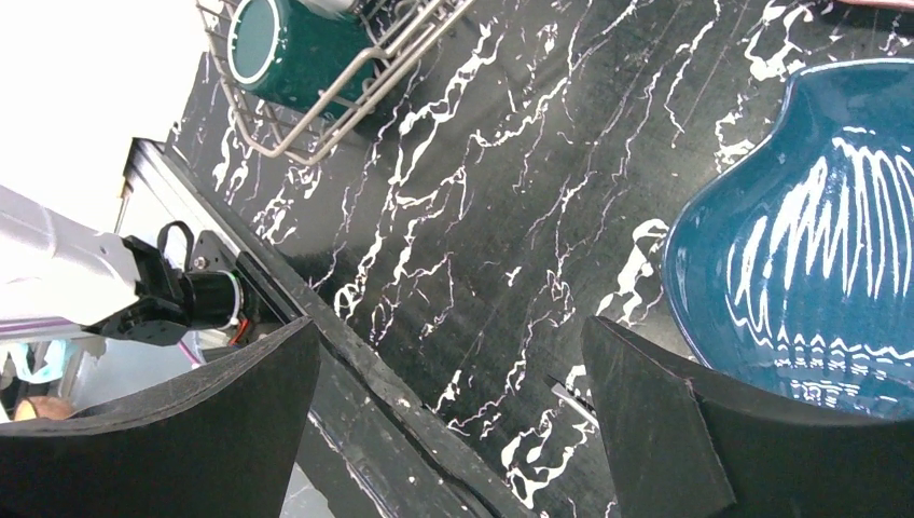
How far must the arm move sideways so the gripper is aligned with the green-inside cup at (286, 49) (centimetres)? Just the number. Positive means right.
-11.5
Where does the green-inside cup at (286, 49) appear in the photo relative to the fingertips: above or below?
above
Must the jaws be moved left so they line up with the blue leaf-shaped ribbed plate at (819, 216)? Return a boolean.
false
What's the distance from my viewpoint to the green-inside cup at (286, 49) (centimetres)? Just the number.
34.0
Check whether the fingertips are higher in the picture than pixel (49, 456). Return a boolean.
true
